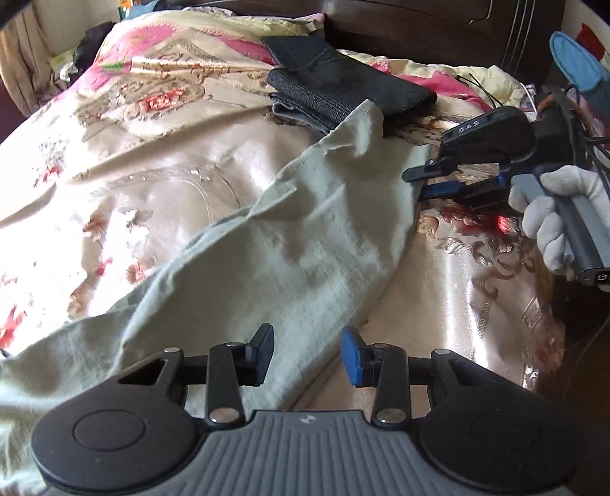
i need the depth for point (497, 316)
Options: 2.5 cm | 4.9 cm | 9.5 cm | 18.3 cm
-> 18.3 cm
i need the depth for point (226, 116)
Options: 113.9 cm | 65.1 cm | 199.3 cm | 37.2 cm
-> 37.2 cm
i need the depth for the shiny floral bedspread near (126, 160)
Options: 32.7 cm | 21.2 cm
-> 32.7 cm
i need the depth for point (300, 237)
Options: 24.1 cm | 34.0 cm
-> 24.1 cm
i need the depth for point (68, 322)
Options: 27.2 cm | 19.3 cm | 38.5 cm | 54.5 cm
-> 19.3 cm
